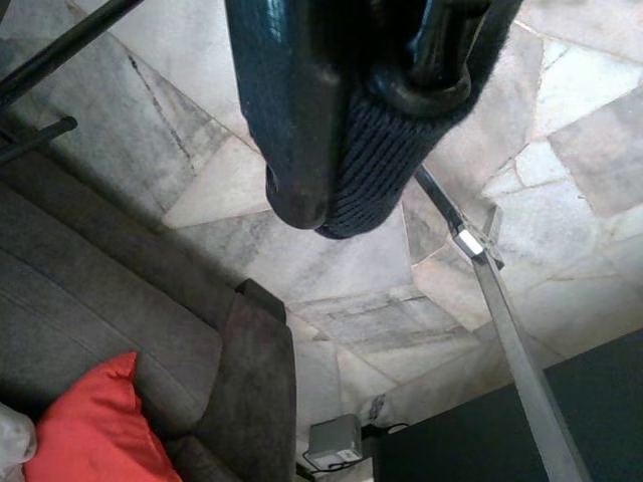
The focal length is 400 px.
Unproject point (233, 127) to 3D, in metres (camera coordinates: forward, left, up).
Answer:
(0.740, 0.163, 0.222)

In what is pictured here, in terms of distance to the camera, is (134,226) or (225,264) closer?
(134,226)

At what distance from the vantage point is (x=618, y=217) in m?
0.825

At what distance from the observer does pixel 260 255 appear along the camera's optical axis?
0.909 m

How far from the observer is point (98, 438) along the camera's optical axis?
1.639 ft

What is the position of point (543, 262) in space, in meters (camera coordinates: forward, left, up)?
(0.898, -0.494, -0.033)

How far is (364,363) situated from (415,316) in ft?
0.722

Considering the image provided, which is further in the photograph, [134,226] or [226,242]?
[226,242]

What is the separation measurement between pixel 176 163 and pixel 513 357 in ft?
2.240

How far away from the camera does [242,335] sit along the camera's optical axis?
80.4 centimetres

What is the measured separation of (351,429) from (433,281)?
58.2cm

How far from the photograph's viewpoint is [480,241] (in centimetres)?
49.4

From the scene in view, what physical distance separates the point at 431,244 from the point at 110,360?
0.643 metres

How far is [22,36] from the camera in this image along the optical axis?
0.668 metres

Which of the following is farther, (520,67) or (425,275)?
(425,275)

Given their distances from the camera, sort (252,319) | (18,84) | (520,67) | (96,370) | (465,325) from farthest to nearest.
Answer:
(465,325)
(252,319)
(520,67)
(96,370)
(18,84)

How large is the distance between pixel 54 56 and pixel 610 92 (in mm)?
817

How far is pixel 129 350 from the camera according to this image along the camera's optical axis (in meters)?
0.589

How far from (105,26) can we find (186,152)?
0.322m

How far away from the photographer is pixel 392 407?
124.2cm

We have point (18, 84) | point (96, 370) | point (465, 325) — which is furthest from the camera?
point (465, 325)

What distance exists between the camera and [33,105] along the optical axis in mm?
739

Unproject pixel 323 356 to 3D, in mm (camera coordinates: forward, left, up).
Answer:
(1112, -2, -301)
